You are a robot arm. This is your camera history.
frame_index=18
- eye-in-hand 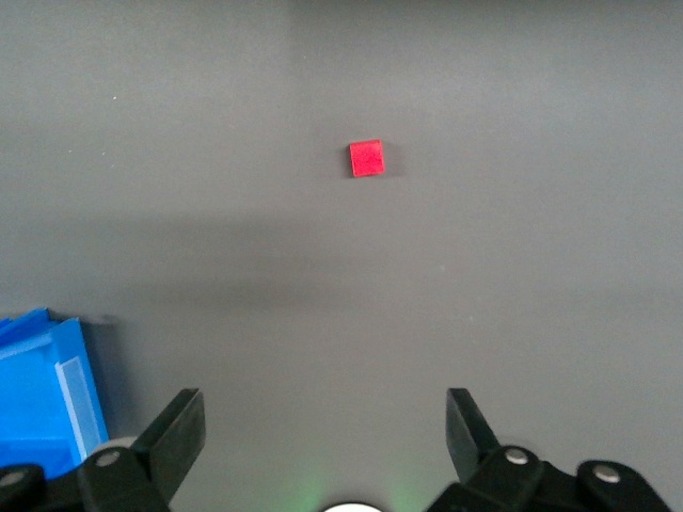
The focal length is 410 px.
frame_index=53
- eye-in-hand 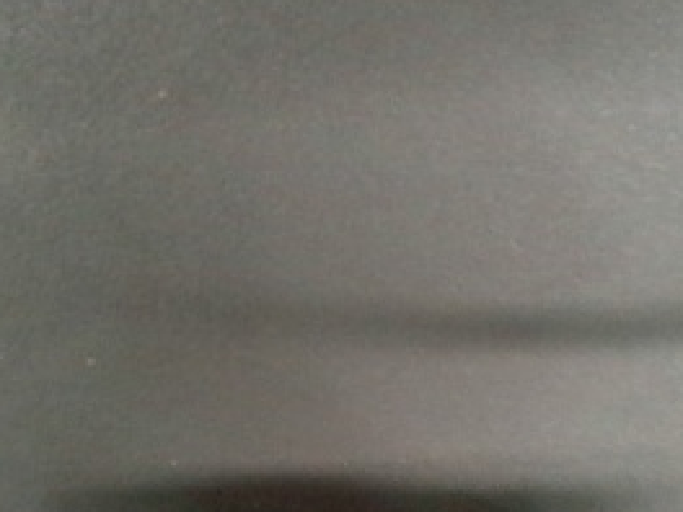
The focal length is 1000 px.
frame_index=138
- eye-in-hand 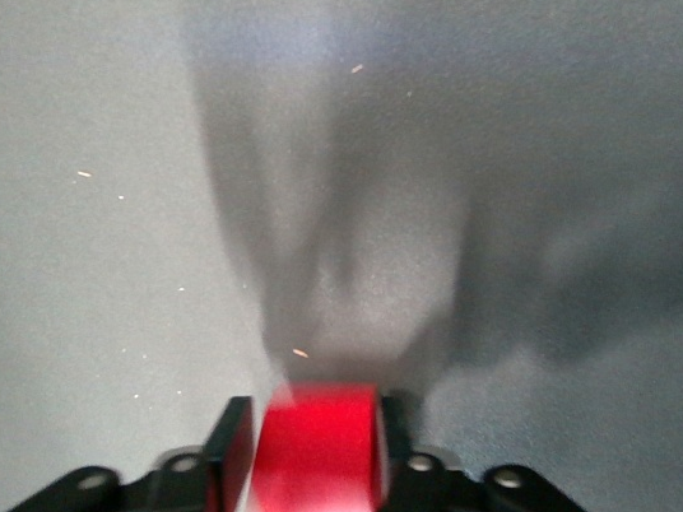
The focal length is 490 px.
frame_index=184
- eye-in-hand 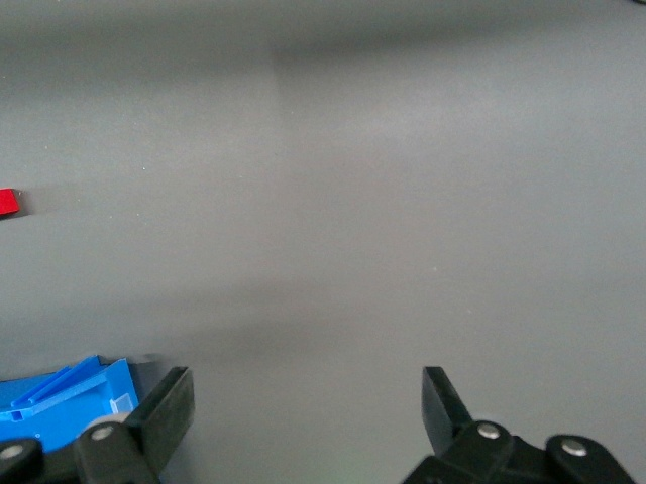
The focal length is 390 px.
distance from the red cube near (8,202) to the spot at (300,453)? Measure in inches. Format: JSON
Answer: {"value_in": 23.5}
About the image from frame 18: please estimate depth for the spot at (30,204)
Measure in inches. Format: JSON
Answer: {"value_in": 20.8}
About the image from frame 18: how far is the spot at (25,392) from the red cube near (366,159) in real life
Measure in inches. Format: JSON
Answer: {"value_in": 23.8}
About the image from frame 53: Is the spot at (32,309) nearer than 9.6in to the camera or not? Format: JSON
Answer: {"value": true}
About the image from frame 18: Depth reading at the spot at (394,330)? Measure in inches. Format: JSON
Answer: {"value_in": 22.5}
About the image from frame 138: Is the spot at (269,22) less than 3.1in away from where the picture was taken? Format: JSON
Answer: {"value": false}
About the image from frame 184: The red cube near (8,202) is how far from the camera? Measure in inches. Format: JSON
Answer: {"value_in": 22.5}
